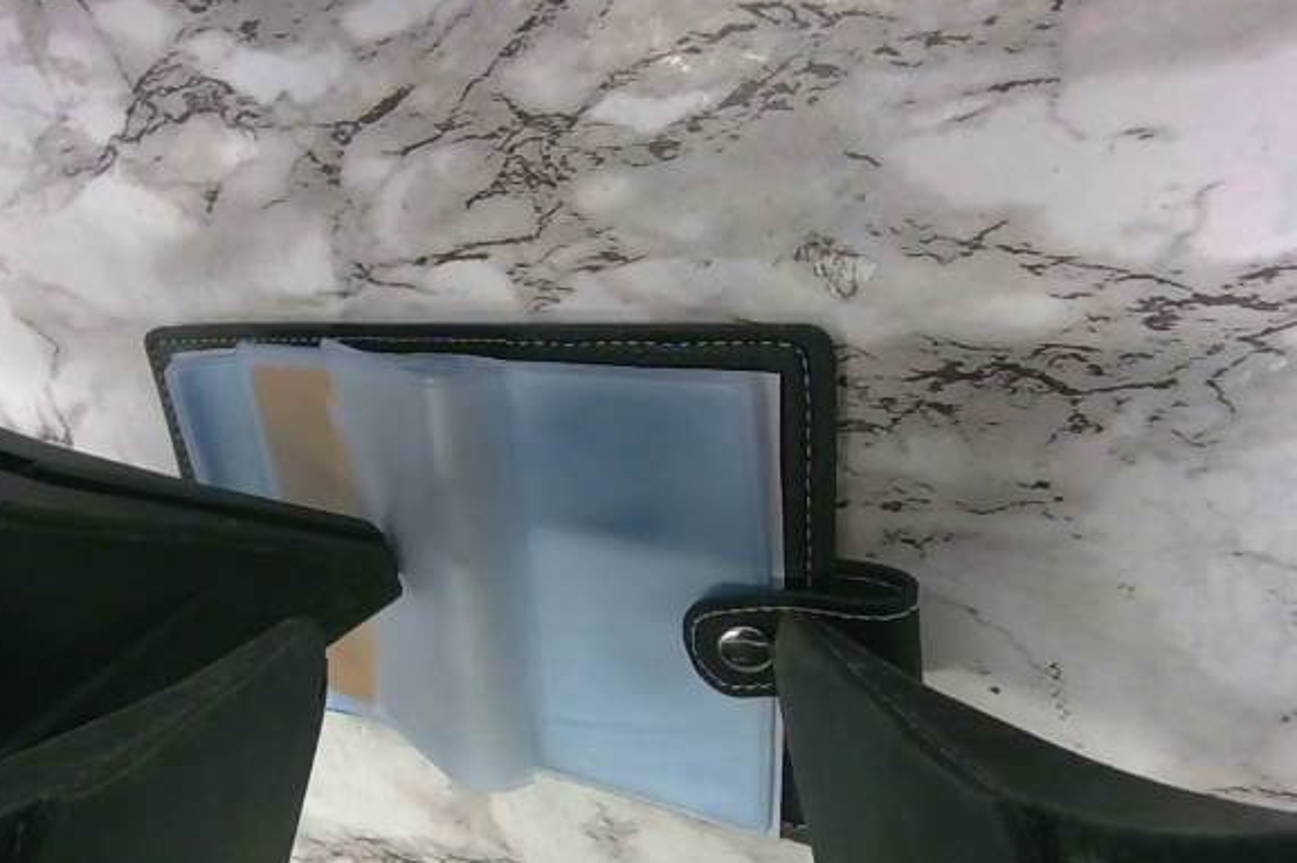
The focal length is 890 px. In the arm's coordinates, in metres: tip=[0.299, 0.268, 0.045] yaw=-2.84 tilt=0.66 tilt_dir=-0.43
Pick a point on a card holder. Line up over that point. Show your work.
Card holder: pixel (569, 482)
Where the gripper would land: (608, 580)
Error right in the picture ≈ -0.008 m
Error up in the picture ≈ 0.019 m
Picture right, in the arm's axes = (cos(yaw), sin(yaw)) = (cos(-2.84), sin(-2.84)) = (-0.955, -0.297)
Picture up, in the arm's axes = (-sin(yaw), cos(yaw)) = (0.297, -0.955)
Move = error right × picture right + error up × picture up = -0.008 × (-0.955, -0.297) + 0.019 × (0.297, -0.955) = (0.013, -0.016) m
Goal = tip + move = (0.299, 0.268) + (0.013, -0.016) = (0.312, 0.252) m
Distance to move = √(0.013² + (-0.016)²) = 0.021 m
Lined up before moving (within 0.02 m)? 0.021 ≥ 0.02, so no
